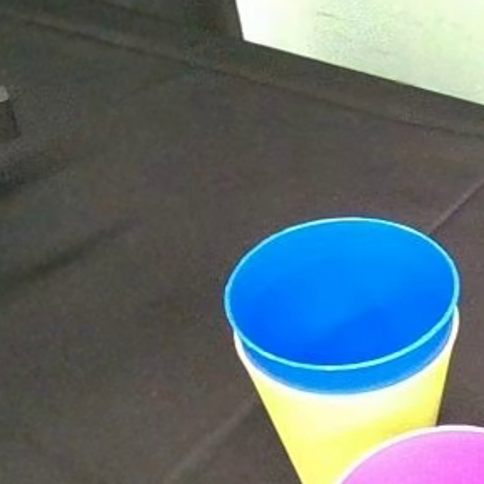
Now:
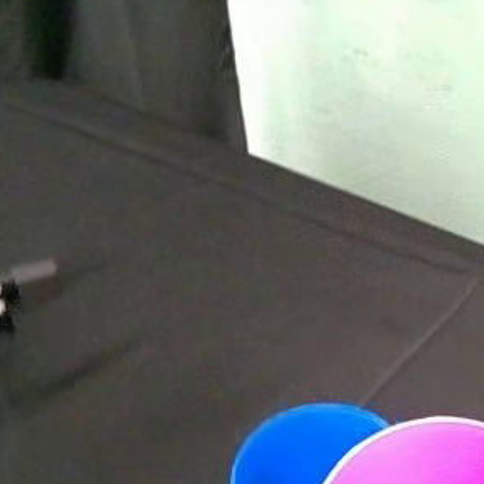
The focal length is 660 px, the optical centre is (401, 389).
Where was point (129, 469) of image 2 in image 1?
[119, 353]
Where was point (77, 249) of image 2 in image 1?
[58, 139]
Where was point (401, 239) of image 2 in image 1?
[421, 112]
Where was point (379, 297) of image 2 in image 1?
[400, 169]
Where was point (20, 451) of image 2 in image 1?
out of view
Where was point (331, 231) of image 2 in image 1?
[341, 108]
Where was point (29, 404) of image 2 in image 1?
[4, 293]
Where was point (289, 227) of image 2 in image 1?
[294, 107]
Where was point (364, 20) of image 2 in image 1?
out of view
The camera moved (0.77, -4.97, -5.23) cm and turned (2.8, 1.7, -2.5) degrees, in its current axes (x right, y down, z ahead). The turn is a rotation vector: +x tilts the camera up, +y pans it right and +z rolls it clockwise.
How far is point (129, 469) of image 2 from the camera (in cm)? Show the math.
Same point in image 1: (119, 353)
Lens distortion: small
Corrected for the turn = (119, 353) rotated by (-2.8, -1.7, 2.5) degrees = (97, 372)
Shift in y = 372 − 469 = -97 px
Pixels from centre = 372 − 389 = -17 px
Depth = (focal length × move down − pixels from centre × move ahead) ÷ shift = (660 × (-4.97) − (-17) × (-5.23)) ÷ (-97) = (-3280.2 − 88.91) ÷ (-97) = -3369.11 ÷ (-97) = 34.7 cm
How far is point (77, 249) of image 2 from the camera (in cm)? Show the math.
Same point in image 1: (58, 139)
Lens distortion: small
Corrected for the turn = (58, 139) rotated by (-2.8, -1.7, 2.5) degrees = (50, 157)
Shift in y = 157 − 249 = -92 px
Pixels from centre = 157 − 389 = -232 px
Depth = (focal length × move down − pixels from centre × move ahead) ÷ shift = (660 × (-4.97) − (-232) × (-5.23)) ÷ (-92) = (-3280.2 − 1213.36) ÷ (-92) = -4493.56 ÷ (-92) = 48.8 cm
